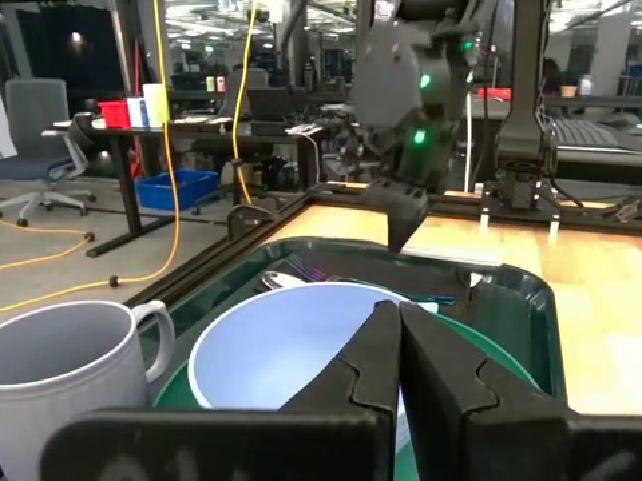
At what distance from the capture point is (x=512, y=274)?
485 millimetres

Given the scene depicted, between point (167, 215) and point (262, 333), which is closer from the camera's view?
point (262, 333)

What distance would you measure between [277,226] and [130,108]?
5.928 feet

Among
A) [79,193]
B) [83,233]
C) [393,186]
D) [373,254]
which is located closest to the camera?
[393,186]

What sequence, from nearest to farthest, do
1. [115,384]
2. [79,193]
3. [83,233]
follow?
1. [115,384]
2. [83,233]
3. [79,193]

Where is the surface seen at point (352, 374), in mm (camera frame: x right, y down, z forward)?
(5, 21, 67)

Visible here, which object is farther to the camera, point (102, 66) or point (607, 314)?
point (102, 66)

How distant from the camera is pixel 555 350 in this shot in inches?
13.81

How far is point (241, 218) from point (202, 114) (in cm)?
187.8

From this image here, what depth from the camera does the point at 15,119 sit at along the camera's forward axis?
116.04 inches

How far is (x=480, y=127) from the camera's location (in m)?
1.00

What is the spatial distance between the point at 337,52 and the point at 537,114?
3075 millimetres

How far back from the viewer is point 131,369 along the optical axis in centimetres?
26.6

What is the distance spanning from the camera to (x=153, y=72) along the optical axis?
3594 millimetres

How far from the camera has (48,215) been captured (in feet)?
10.17

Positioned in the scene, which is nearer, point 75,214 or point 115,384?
point 115,384

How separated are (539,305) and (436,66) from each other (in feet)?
0.87

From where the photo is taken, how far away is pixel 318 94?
2.32 meters

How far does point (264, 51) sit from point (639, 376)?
3.68 m

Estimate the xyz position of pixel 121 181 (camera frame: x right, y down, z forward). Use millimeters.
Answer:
(-1193, -357, 2670)

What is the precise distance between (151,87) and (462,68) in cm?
204.8

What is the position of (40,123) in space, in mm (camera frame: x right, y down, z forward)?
(-1824, -765, 2932)

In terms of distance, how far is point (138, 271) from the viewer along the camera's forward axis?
225.5 cm
